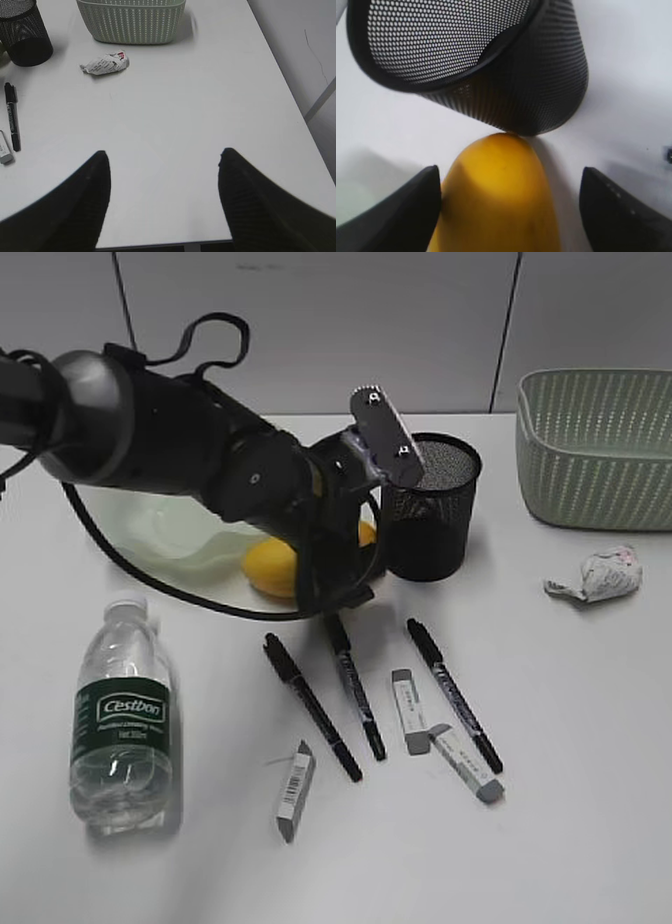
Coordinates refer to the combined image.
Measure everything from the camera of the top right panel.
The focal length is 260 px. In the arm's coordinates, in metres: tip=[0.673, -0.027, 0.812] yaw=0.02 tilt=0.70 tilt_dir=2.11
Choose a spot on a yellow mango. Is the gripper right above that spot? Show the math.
Yellow mango: pixel (499, 199)
Where the gripper would land: (509, 193)
Gap right in the image ≈ 0.002 m
Gap up in the image ≈ -0.002 m
Image right, in the arm's axes = (cos(yaw), sin(yaw)) = (cos(0.02), sin(0.02)) = (1.000, 0.020)
Image up, in the arm's axes = (-sin(yaw), cos(yaw)) = (-0.020, 1.000)
Move = gap right × image right + gap up × image up = 0.002 × (1.000, 0.020) + (-0.002) × (-0.020, 1.000) = (0.002, -0.002) m
Target = tip + move = (0.673, -0.027) + (0.002, -0.002) = (0.675, -0.029) m
Distance to move = √(0.002² + (-0.002)²) = 0.003 m
Lined up (within 0.02 m)? 0.003 < 0.02, so yes
